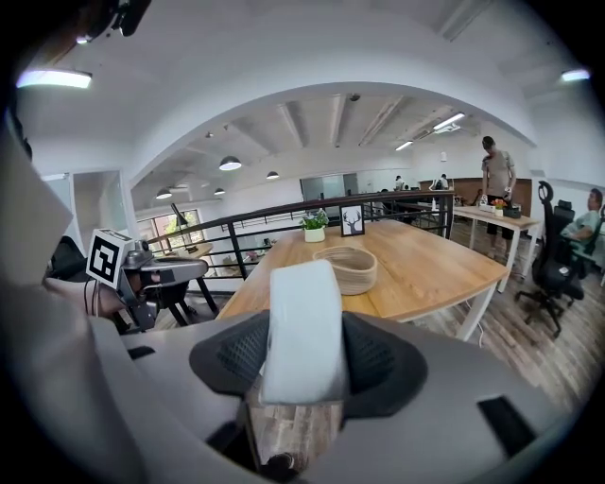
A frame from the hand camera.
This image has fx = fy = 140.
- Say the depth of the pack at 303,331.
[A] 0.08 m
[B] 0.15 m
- A
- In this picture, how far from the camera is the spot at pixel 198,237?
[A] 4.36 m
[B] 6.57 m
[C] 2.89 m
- B
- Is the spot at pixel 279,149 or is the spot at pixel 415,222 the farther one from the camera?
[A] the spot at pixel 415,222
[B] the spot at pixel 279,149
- B
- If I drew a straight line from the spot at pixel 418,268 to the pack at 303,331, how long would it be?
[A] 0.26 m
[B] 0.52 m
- B
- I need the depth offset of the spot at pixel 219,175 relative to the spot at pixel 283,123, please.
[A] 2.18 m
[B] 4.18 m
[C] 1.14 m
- A
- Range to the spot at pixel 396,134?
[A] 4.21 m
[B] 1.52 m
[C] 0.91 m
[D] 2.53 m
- A
